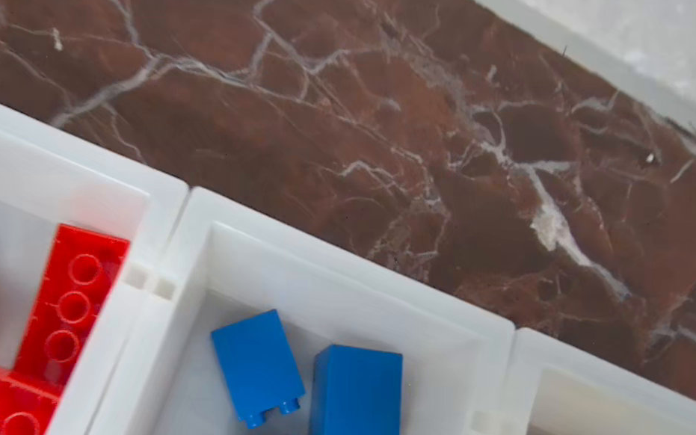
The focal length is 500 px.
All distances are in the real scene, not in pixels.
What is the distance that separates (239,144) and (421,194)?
0.10m

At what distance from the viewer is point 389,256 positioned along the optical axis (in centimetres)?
26.8

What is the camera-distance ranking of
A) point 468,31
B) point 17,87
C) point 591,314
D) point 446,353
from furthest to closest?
1. point 468,31
2. point 591,314
3. point 17,87
4. point 446,353

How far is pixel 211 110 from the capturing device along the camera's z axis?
271mm

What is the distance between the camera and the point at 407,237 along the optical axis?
27.5cm

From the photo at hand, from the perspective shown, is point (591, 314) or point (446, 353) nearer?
point (446, 353)

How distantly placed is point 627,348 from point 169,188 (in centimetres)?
24.9

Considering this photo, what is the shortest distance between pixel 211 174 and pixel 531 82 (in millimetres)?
195

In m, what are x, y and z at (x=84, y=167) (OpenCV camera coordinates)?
(-0.088, -0.016, 0.162)

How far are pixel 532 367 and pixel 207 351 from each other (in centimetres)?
13.5

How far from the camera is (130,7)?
281 millimetres

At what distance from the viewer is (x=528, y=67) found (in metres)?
0.34

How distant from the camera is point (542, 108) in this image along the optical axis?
328mm

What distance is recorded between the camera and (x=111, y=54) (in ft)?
0.88

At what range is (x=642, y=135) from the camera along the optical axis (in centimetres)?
34.0

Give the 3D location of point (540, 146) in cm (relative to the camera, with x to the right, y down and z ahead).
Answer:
(10.5, -3.4, 31.8)

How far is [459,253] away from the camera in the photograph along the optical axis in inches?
11.00

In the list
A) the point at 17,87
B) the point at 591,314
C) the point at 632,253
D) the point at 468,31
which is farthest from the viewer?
the point at 468,31

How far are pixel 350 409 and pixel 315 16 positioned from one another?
210 mm

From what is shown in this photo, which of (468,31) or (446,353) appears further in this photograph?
(468,31)

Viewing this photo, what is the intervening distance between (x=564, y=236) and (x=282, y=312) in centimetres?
16.7

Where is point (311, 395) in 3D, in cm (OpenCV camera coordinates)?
(-1.8, 7.8, 22.7)

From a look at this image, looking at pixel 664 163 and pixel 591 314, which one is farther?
pixel 664 163
